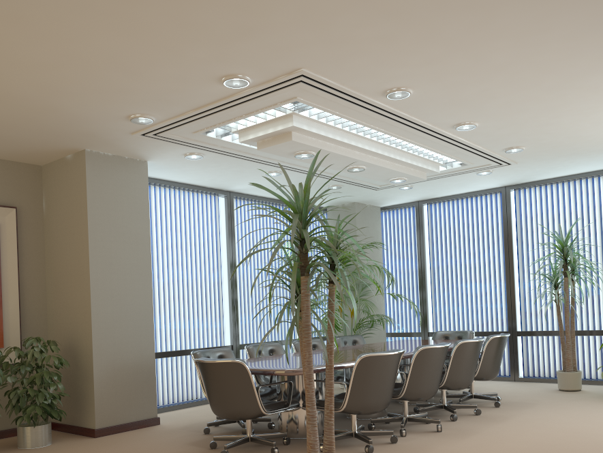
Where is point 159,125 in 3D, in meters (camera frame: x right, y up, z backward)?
(-1.34, 0.93, -5.79)

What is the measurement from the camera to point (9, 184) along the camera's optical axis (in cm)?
673

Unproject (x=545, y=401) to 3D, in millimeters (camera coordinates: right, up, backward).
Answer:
(2989, -2132, -7187)

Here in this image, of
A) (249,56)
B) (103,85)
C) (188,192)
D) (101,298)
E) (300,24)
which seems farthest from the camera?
(188,192)

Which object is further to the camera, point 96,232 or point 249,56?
point 96,232

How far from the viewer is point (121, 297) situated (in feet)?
21.5

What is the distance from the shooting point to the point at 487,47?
14.7 feet

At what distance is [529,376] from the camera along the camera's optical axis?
30.0ft

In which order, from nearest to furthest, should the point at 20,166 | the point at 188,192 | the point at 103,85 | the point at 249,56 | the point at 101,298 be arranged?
the point at 249,56 → the point at 103,85 → the point at 101,298 → the point at 20,166 → the point at 188,192

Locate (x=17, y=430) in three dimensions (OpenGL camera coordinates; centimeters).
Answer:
(-282, -200, -572)

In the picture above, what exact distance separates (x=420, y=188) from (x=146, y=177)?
4340 millimetres

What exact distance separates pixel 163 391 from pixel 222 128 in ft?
12.2

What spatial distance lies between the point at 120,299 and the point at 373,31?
4000 mm

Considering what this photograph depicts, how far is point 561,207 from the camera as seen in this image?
9.10m

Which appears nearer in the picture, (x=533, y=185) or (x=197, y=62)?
(x=197, y=62)

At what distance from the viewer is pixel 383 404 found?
512 cm

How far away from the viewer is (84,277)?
6.36 metres

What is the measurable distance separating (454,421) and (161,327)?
154 inches

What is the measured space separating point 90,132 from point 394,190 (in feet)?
16.3

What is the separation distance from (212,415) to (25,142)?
3.68 meters

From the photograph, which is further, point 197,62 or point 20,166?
point 20,166

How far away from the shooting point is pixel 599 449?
4.73 m

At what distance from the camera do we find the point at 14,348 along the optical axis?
240 inches
